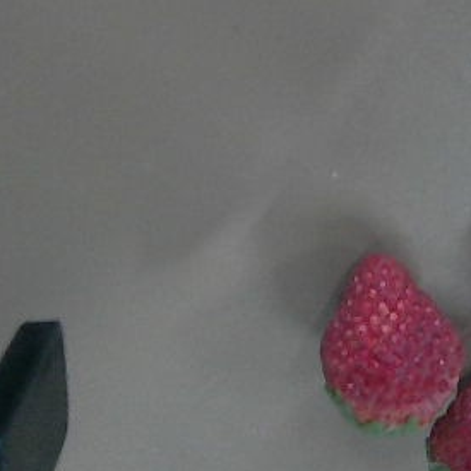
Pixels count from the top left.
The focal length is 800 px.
[request] To grasp the strawberry at (393, 350), what opening width is needed? (Unit: mm)
[reply] 30mm.
[request] Compute the depth of the strawberry at (393, 350) in camera coordinates. (Unit: mm)
[reply] 170mm.
